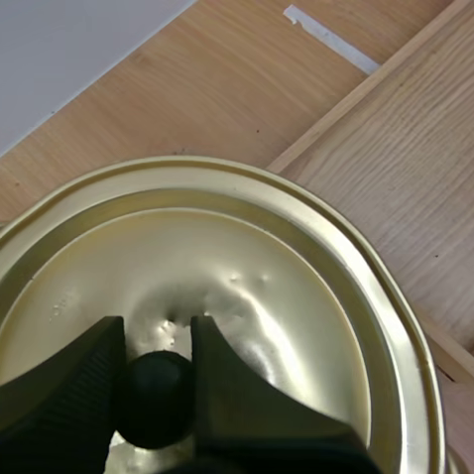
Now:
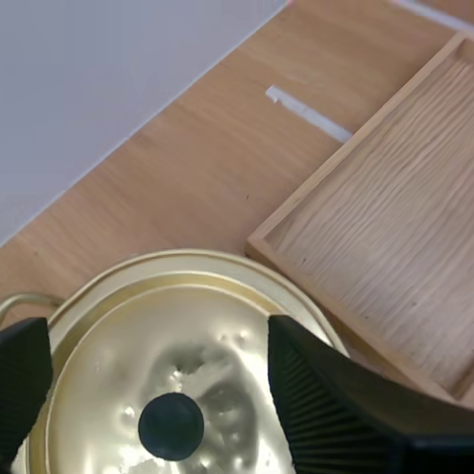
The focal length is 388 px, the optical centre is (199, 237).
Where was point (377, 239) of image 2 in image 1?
[401, 183]
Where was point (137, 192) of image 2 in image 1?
[133, 120]
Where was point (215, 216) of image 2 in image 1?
[221, 151]
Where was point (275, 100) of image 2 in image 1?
[293, 22]
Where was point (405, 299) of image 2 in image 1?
[427, 251]
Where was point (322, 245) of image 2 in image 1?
[340, 187]
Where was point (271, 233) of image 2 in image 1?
[284, 171]
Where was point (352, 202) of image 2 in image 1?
[376, 141]
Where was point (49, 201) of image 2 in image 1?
[32, 127]
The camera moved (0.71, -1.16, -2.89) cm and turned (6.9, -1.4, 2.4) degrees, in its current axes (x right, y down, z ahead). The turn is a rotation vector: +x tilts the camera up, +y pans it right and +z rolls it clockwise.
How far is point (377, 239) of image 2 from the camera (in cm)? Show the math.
Match in image 1: (401, 183)
Lens distortion: small
Corrected for the turn = (401, 183) rotated by (-6.9, 1.4, -2.4) degrees = (409, 221)
Disparity in x = 409 - 377 = 32 px
Pixels from centre = 409 - 199 = 210 px
Depth = (focal length * move right - pixels from centre * move ahead) / disparity = (388 * 0.71 - 210 * (-2.89)) / 32 = (275.48 - (-606.9)) / 32 = 882.38 / 32 = 27.6 cm
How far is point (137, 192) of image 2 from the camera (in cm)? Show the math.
Match in image 1: (133, 120)
Lens distortion: small
Corrected for the turn = (133, 120) rotated by (-6.9, 1.4, -2.4) degrees = (141, 172)
Disparity in y = 172 - 192 = -20 px
Pixels from centre = 172 - 237 = -65 px
Depth = (focal length * move down - pixels from centre * move ahead) / disparity = (388 * (-1.16) - (-65) * (-2.89)) / (-20) = (-450.08 - 187.85) / (-20) = -637.93 / (-20) = 31.9 cm
